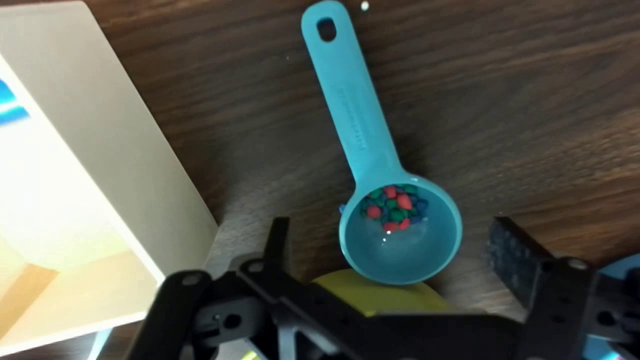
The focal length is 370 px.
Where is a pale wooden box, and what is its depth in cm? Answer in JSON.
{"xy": [92, 275], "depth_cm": 21.9}
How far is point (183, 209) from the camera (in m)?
0.192
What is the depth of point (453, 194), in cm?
21.3
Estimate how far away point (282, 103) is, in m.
0.186
